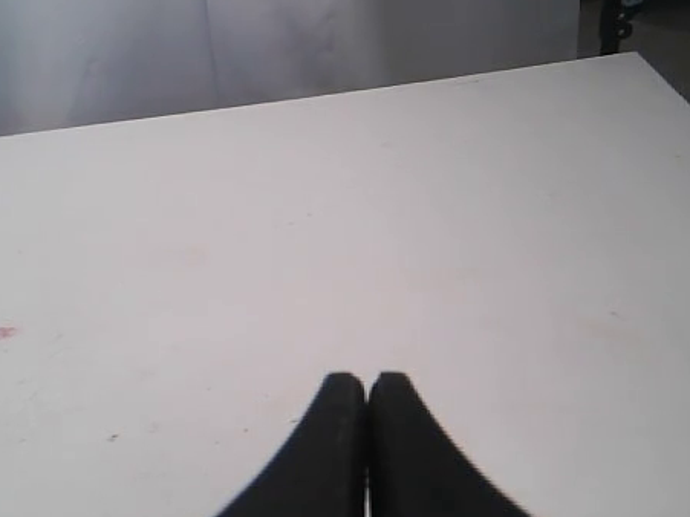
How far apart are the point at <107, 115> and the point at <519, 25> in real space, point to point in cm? 46.1
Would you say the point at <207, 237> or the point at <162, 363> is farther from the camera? point at <207, 237>
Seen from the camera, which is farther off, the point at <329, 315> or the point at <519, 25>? point at <519, 25>
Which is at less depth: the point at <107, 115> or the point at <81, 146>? point at <81, 146>
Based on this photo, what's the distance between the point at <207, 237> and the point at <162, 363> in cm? 11.8
